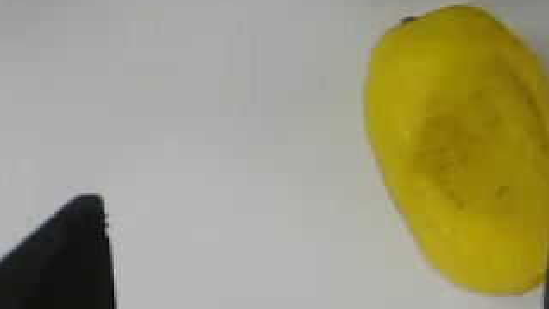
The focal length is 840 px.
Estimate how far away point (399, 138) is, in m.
0.189
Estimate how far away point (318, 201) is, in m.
0.235
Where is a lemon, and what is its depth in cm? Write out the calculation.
Pixel: (473, 151)
Edge pixels: (425, 16), (524, 291)
Apparent span = sqrt((524 - 425)**2 + (291 - 16)**2) = 292 px
Real span ~ 6.6 cm
Depth = focal length * real span / apparent span = 840 * 6.6 / 292 = 19.0 cm
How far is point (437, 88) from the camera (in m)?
0.186
